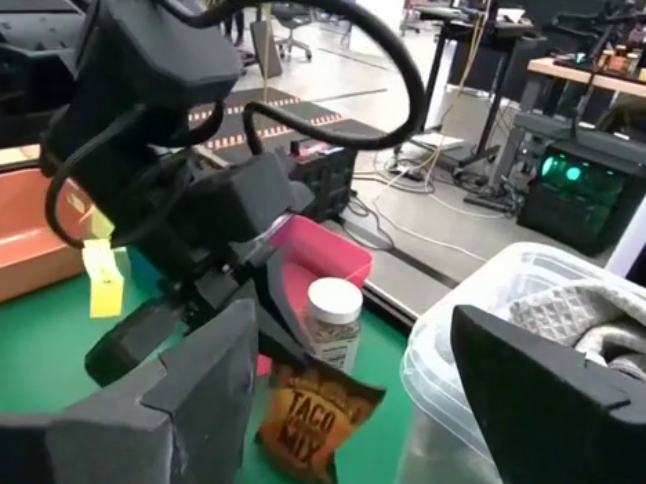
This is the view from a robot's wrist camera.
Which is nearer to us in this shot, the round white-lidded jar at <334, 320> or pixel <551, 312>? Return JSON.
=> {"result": "pixel <551, 312>"}
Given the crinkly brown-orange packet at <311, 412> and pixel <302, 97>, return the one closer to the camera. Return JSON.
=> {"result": "crinkly brown-orange packet at <311, 412>"}
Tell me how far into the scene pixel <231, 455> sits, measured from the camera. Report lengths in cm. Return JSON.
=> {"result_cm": 8.5}
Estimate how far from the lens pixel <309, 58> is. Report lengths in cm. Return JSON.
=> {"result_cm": 570.1}
